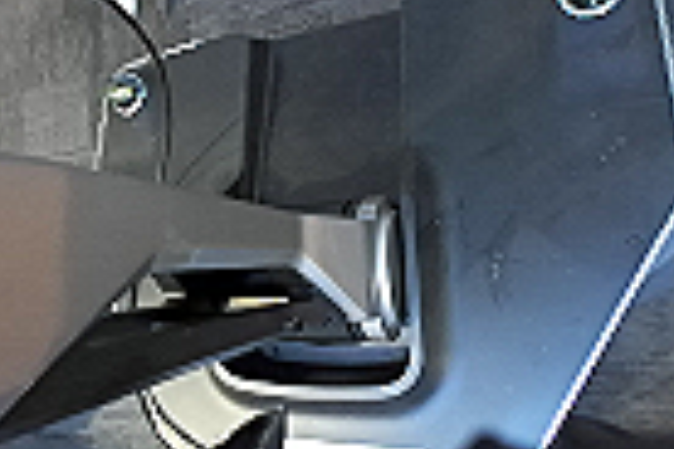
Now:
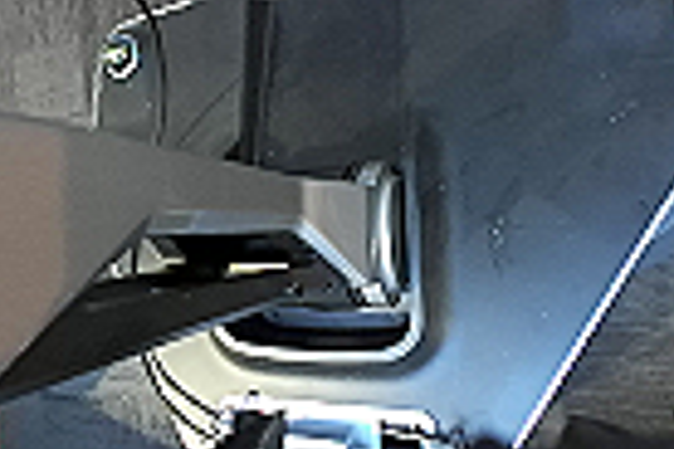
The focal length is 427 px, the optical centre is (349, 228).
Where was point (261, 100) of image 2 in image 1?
[262, 136]
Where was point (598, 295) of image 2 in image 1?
[598, 328]
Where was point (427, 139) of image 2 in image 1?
[424, 174]
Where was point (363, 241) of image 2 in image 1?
[363, 275]
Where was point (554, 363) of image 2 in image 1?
[559, 394]
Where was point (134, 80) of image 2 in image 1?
[139, 118]
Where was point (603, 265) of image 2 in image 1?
[602, 295]
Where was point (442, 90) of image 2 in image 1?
[437, 127]
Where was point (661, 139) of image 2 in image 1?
[652, 174]
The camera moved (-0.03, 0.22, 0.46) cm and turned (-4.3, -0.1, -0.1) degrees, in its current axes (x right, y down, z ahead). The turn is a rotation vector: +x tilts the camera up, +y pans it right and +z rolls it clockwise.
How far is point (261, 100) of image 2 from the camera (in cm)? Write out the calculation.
In image 1: (262, 136)
Lens distortion: small
Corrected for the turn = (262, 136) rotated by (4.3, 0.1, 0.1) degrees = (261, 102)
Shift in y = 102 - 100 = 2 px, too small to triangulate
Depth by eye: about 50.2 cm
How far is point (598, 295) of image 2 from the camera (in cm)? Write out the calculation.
In image 1: (598, 328)
Lens distortion: small
Corrected for the turn = (598, 328) rotated by (4.3, 0.1, 0.1) degrees = (595, 295)
Shift in x = 595 - 598 = -3 px, too small to triangulate
Depth by eye: about 34.1 cm
